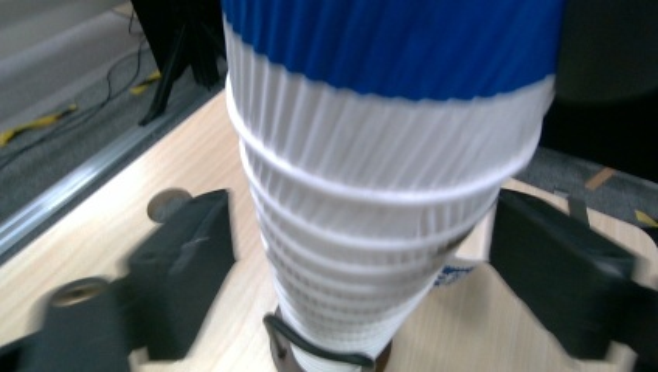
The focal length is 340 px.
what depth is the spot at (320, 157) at 66 millimeters
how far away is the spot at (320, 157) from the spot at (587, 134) 1445 millimeters
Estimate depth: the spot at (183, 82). 1566 millimeters
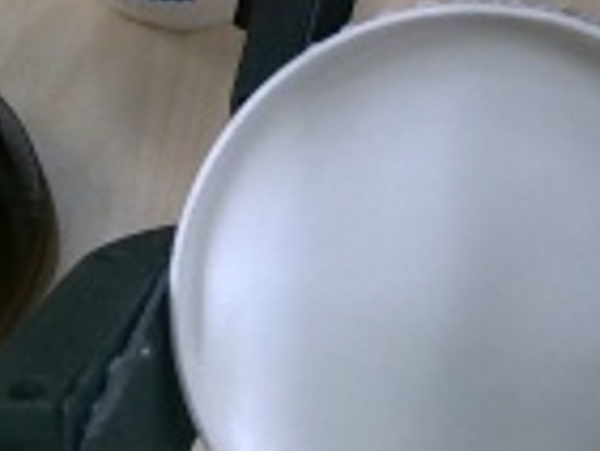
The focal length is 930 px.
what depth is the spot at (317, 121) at 80 millimeters
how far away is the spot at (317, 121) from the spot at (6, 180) 174 millimeters
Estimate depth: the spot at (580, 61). 77 millimeters
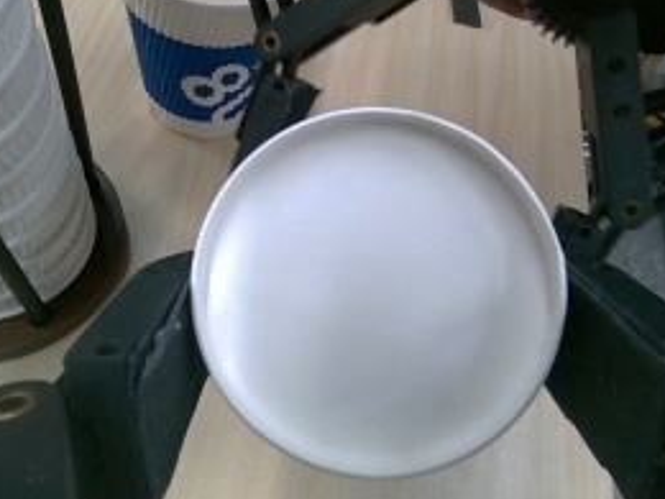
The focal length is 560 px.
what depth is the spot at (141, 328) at 72 millimeters
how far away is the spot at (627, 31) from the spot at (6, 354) 227 millimeters
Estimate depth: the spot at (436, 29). 380 millimeters
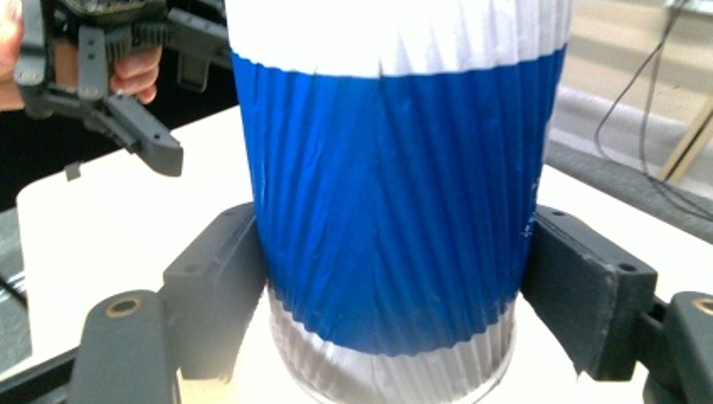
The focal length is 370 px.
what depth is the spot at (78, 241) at 451 millimeters
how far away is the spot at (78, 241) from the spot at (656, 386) 556 millimeters
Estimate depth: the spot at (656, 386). 63 millimeters
